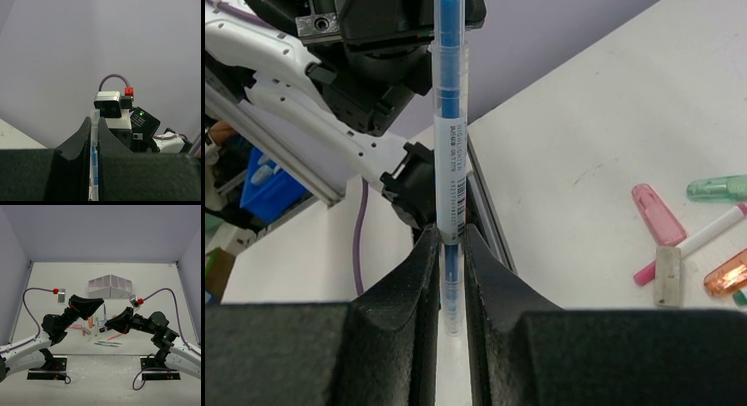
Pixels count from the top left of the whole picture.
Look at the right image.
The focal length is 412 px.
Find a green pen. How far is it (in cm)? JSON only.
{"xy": [734, 187], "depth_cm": 39.1}
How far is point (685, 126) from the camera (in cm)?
48.3
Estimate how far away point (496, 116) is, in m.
0.723
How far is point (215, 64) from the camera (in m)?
0.435
